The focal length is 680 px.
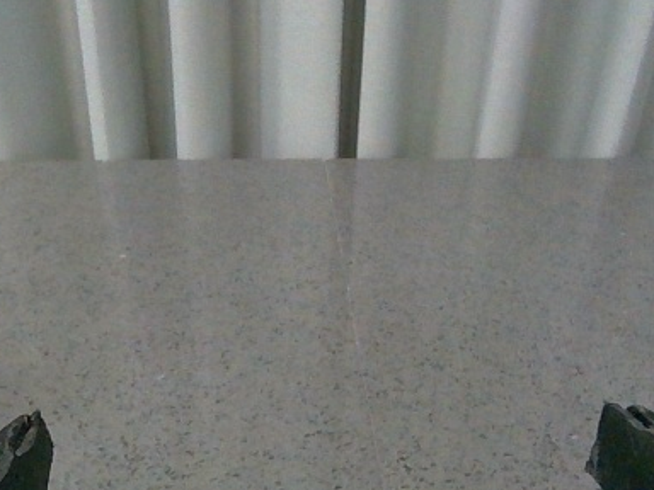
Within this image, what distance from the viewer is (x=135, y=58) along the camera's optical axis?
25.68 inches

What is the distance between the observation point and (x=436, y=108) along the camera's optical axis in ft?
2.356

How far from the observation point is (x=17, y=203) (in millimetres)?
557

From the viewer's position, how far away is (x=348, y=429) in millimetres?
336

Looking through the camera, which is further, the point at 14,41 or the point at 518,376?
the point at 14,41

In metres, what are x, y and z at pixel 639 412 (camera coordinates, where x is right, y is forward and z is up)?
(0.044, 0.100, -0.024)

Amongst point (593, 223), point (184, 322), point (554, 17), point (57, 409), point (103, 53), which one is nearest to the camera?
point (57, 409)

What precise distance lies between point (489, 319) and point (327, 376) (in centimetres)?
12.2

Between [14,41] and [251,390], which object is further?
[14,41]

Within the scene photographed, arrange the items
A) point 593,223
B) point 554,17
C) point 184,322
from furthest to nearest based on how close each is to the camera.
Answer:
1. point 554,17
2. point 593,223
3. point 184,322

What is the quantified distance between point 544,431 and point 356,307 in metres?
0.139

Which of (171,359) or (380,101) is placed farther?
(380,101)

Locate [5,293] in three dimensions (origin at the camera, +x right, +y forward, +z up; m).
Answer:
(-0.213, 0.429, -0.032)

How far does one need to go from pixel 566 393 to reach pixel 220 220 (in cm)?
29.0

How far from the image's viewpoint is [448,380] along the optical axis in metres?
0.378

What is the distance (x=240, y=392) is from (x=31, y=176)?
0.373 metres

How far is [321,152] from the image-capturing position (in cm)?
70.4

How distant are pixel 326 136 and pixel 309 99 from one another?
0.043 meters

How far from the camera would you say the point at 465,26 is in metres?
0.678

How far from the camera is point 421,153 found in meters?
0.736

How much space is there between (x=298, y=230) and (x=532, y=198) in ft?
0.709

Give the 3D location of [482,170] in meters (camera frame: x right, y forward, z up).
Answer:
(0.145, 0.663, 0.069)

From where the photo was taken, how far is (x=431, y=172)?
2.145 ft
